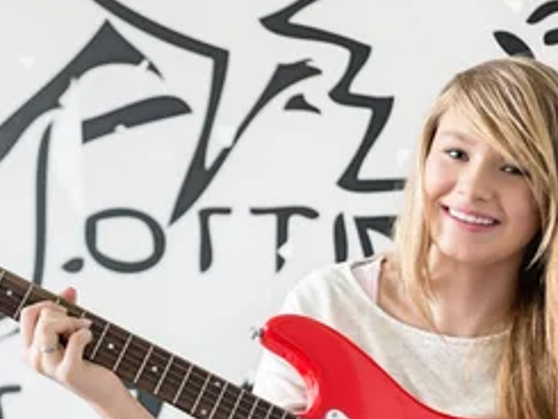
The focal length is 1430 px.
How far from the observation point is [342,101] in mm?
2341

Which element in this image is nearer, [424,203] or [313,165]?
[424,203]

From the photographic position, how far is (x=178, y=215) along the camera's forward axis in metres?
2.35

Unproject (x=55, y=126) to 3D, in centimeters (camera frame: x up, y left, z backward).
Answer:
(14, 37, -238)

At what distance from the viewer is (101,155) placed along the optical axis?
2369mm

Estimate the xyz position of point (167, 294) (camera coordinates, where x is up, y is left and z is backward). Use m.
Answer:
(-0.14, 0.18, -2.34)

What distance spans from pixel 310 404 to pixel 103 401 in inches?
8.8

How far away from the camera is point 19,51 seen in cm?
240

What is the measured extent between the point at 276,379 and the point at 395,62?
861mm

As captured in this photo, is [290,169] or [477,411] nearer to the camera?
[477,411]

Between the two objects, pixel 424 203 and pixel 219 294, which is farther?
pixel 219 294

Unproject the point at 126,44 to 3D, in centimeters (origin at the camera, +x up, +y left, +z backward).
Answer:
(27, 25, -239)

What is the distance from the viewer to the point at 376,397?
1532 millimetres

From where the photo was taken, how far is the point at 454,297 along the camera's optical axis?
171 centimetres

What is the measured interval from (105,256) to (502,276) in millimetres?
831

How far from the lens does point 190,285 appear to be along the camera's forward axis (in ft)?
7.65

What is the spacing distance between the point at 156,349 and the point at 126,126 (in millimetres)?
937

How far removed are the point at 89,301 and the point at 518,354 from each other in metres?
0.91

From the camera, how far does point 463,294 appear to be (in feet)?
5.60

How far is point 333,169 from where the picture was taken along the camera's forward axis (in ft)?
7.65

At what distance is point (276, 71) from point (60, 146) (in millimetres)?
378
